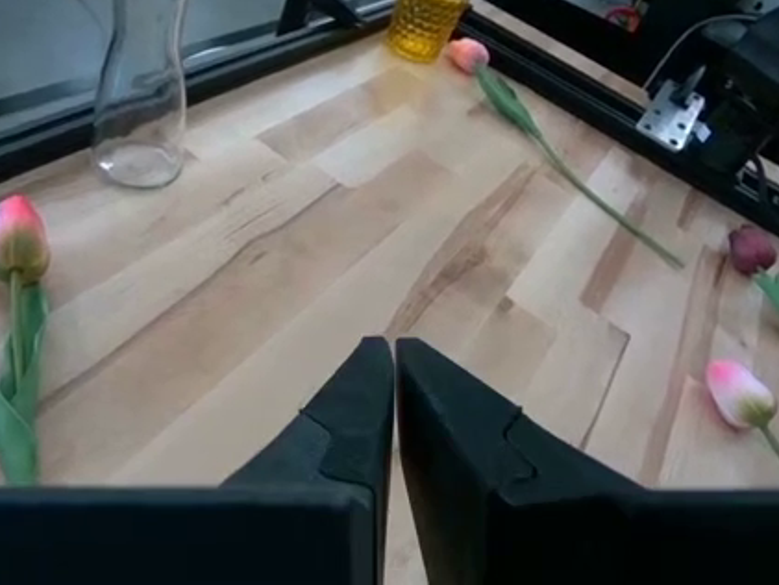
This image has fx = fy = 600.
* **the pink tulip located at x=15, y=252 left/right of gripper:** left
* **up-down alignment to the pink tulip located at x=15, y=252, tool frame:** down 4.3 cm
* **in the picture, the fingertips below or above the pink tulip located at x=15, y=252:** below
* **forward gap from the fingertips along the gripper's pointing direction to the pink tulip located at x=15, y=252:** 18.0 cm
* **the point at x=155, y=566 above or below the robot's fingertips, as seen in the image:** below
